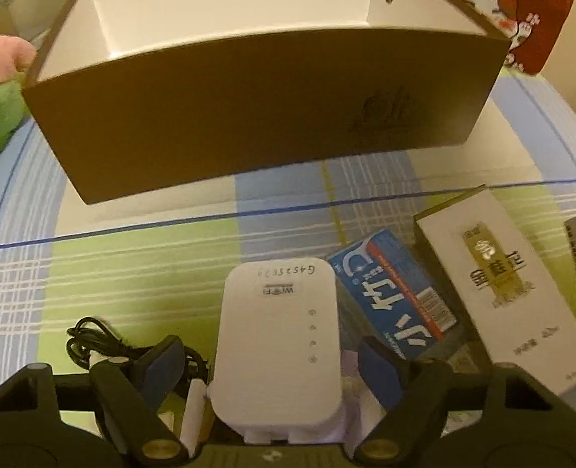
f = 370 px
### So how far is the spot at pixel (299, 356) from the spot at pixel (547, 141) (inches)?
14.7

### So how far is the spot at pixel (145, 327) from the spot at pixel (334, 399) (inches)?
5.2

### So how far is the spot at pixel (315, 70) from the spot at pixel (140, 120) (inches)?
4.4

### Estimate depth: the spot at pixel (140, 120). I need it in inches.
8.3

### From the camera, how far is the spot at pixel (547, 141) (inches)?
13.2

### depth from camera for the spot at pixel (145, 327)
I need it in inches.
8.5

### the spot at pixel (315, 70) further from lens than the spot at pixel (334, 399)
yep

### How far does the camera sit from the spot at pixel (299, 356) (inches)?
6.2

